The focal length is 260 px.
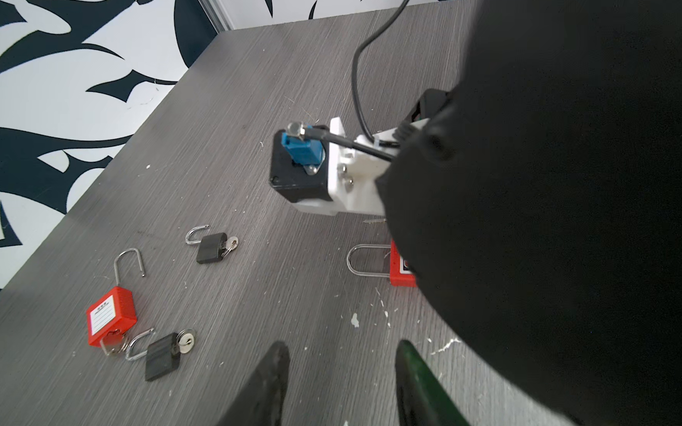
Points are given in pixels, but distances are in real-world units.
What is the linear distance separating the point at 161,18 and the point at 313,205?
674 mm

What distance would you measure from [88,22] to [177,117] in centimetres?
19.5

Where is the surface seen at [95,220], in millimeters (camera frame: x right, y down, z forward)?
(-384, 11, 401)

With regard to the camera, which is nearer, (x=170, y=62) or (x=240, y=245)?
(x=240, y=245)

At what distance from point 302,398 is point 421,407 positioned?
0.603 ft

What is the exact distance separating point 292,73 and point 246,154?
0.18m

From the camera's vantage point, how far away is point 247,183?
355 millimetres

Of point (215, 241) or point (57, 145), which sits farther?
point (57, 145)

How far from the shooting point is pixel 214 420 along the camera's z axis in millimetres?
223

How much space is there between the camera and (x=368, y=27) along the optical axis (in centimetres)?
47.2

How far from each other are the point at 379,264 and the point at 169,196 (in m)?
0.33

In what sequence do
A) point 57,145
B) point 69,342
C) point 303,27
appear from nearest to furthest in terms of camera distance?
point 69,342
point 57,145
point 303,27

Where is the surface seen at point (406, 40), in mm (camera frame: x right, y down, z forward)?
(107, -265, 421)

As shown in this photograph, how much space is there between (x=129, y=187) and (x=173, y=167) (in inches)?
3.23

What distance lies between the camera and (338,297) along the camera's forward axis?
24.7cm

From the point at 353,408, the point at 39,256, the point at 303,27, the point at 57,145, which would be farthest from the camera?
the point at 303,27

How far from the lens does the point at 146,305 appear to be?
299mm

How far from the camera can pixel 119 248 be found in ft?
1.17

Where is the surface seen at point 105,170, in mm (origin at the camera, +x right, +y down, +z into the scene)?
(-428, -71, 464)

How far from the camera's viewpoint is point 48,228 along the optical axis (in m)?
0.43

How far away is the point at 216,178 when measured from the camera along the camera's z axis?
0.38 m

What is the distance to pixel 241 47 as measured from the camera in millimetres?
572

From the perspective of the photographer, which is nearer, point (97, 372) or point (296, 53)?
point (97, 372)
